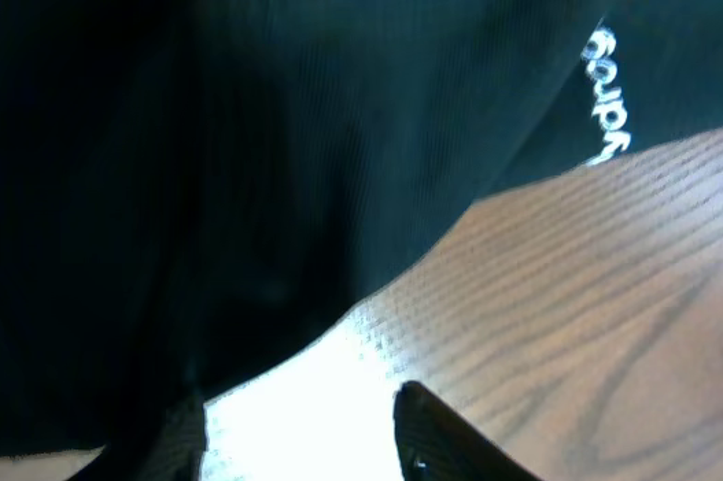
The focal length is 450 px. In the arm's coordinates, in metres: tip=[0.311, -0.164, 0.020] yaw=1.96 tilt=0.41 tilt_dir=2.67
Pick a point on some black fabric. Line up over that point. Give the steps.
Black fabric: at (165, 170)
Where the gripper would land: (270, 360)
Error right in the image ≈ -0.024 m
Error up in the image ≈ 0.049 m
Image right, in the arm's axes = (cos(yaw), sin(yaw)) = (cos(1.96), sin(1.96)) = (-0.379, 0.925)
Image up, in the arm's axes = (-sin(yaw), cos(yaw)) = (-0.925, -0.379)
Move = error right · image right + error up · image up = -0.024 · (-0.379, 0.925) + 0.049 · (-0.925, -0.379) = (-0.036, -0.041) m
Goal = tip + move = (0.311, -0.164) + (-0.036, -0.041) = (0.275, -0.205) m
Distance to move = √((-0.036)² + (-0.041)²) = 0.055 m
Already lined up (within 0.02 m)? 0.055 ≥ 0.02, so no
